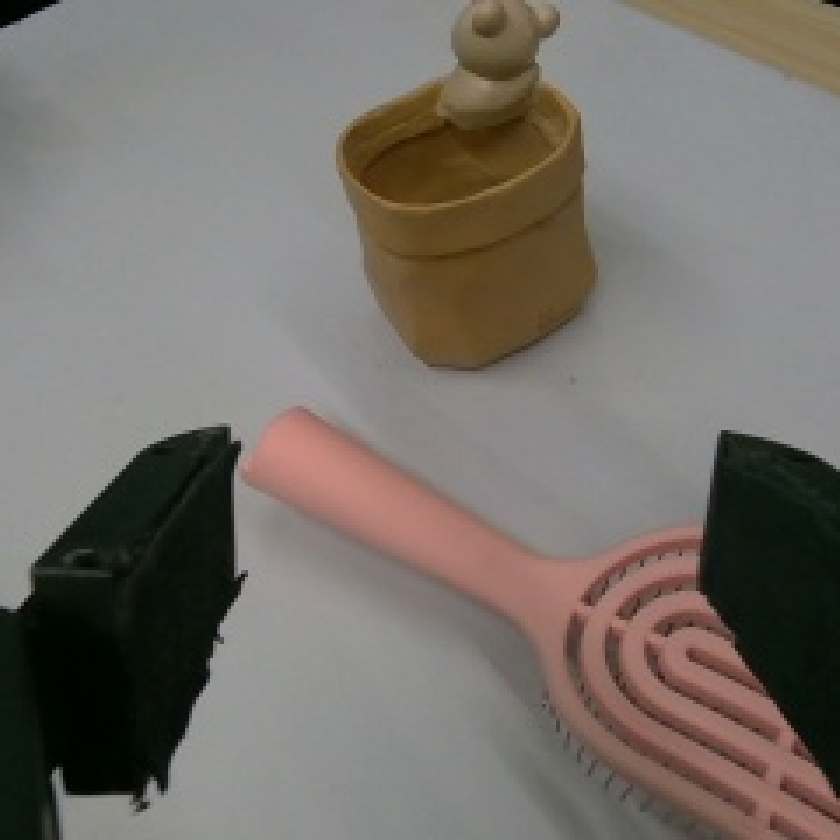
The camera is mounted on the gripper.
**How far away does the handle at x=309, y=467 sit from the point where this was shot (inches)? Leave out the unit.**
9.1

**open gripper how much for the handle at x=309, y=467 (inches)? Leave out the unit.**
0.9

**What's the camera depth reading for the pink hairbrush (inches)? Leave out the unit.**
7.0

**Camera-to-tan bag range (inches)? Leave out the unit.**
8.8

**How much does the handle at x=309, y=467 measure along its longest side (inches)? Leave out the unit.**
3.5

